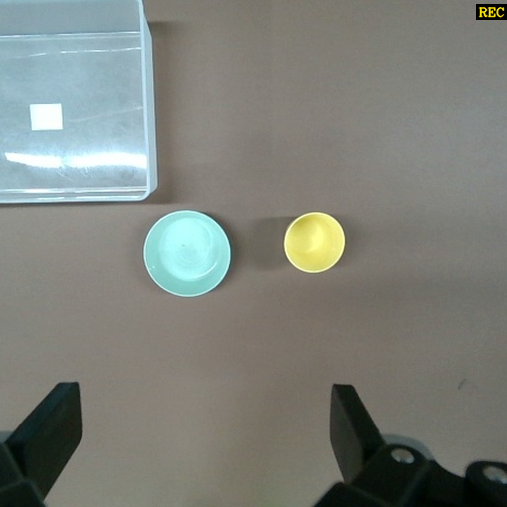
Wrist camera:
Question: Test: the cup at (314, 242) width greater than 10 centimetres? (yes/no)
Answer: No

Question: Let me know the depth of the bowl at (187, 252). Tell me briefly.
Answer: 62.4 centimetres or so.

